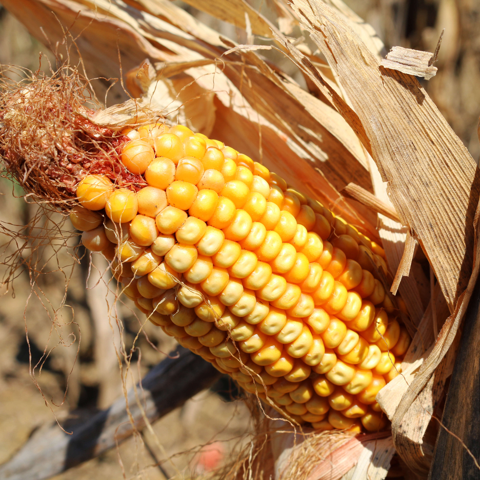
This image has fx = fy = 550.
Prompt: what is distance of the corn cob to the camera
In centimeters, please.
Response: 16.7

